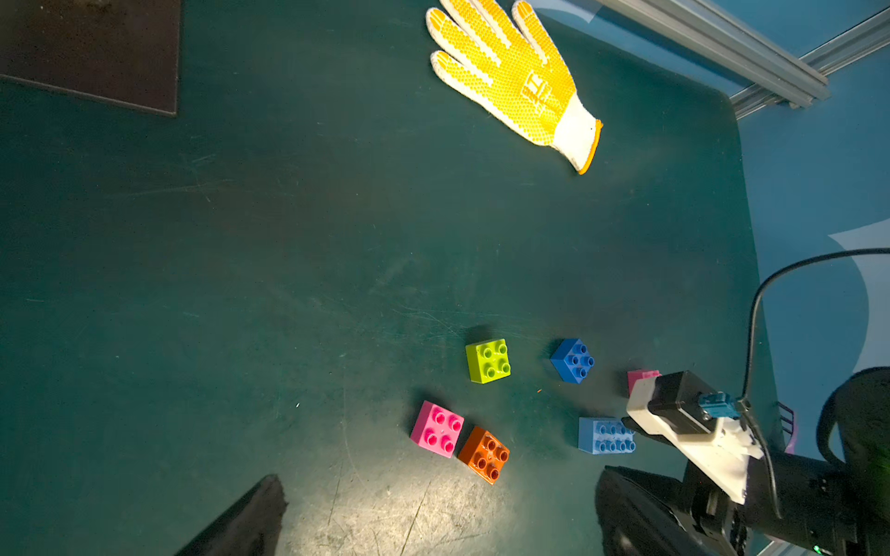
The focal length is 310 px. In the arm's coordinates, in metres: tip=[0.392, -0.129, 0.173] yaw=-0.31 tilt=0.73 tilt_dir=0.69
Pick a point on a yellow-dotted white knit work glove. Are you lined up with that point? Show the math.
Yellow-dotted white knit work glove: at (502, 66)
Where the gripper would land if it went straight down: (351, 384)
Gap right in the picture ≈ 0.136 m
Gap up in the picture ≈ 0.283 m
Picture right, in the arm's axes = (cos(yaw), sin(yaw)) = (cos(-0.31), sin(-0.31)) = (0.952, -0.305)
Picture up, in the arm's axes = (-sin(yaw), cos(yaw)) = (0.305, 0.952)
Move = gap right × picture right + gap up × picture up = 0.136 × (0.952, -0.305) + 0.283 × (0.305, 0.952) = (0.216, 0.228) m
Goal = tip + move = (0.392, -0.129) + (0.216, 0.228) = (0.608, 0.099) m
Distance to move = √(0.216² + 0.228²) = 0.314 m
Lined up (within 0.02 m)? 0.314 ≥ 0.02, so no
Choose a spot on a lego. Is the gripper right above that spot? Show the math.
Lego: at (437, 427)
Where the gripper would land if it went straight down: (351, 384)
Gap right in the picture ≈ 0.063 m
Gap up in the picture ≈ -0.033 m
Picture right, in the arm's axes = (cos(yaw), sin(yaw)) = (cos(-0.31), sin(-0.31)) = (0.952, -0.305)
Picture up, in the arm's axes = (-sin(yaw), cos(yaw)) = (0.305, 0.952)
Move = gap right × picture right + gap up × picture up = 0.063 × (0.952, -0.305) + (-0.033) × (0.305, 0.952) = (0.050, -0.051) m
Goal = tip + move = (0.392, -0.129) + (0.050, -0.051) = (0.442, -0.180) m
Distance to move = √(0.050² + (-0.051)²) = 0.071 m
Lined up (within 0.02 m)? 0.071 ≥ 0.02, so no
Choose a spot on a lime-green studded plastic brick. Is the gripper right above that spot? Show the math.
Lime-green studded plastic brick: at (486, 354)
Where the gripper would land if it went straight down: (351, 384)
Gap right in the picture ≈ 0.111 m
Gap up in the picture ≈ 0.018 m
Picture right, in the arm's axes = (cos(yaw), sin(yaw)) = (cos(-0.31), sin(-0.31)) = (0.952, -0.305)
Picture up, in the arm's axes = (-sin(yaw), cos(yaw)) = (0.305, 0.952)
Move = gap right × picture right + gap up × picture up = 0.111 × (0.952, -0.305) + 0.018 × (0.305, 0.952) = (0.111, -0.017) m
Goal = tip + move = (0.392, -0.129) + (0.111, -0.017) = (0.503, -0.146) m
Distance to move = √(0.111² + (-0.017)²) = 0.112 m
Lined up (within 0.02 m)? 0.112 ≥ 0.02, so no
